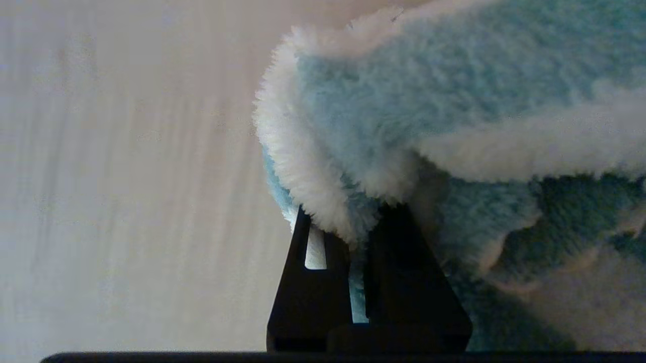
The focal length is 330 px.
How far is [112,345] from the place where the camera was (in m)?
0.199

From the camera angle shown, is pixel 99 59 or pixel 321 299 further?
pixel 99 59

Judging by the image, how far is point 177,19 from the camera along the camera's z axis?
0.597 feet

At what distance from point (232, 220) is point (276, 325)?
0.119 metres

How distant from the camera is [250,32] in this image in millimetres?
174

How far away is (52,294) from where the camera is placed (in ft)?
0.676

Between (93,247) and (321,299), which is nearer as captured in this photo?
(321,299)

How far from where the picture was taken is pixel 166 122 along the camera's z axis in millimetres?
186

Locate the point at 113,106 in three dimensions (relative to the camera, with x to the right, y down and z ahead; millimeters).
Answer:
(-125, -45, 192)

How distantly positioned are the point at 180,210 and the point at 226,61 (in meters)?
0.089

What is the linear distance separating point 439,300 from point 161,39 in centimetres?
19.6

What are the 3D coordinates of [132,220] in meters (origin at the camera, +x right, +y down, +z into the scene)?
(-0.113, 0.023, 0.192)

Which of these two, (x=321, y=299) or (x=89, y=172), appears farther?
(x=89, y=172)

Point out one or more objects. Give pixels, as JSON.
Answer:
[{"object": "cloth", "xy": [428, 110]}]

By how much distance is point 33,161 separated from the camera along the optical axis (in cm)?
20.6

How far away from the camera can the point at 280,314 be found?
7.0 cm

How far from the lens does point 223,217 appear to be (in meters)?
0.181

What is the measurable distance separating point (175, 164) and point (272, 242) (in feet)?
0.238
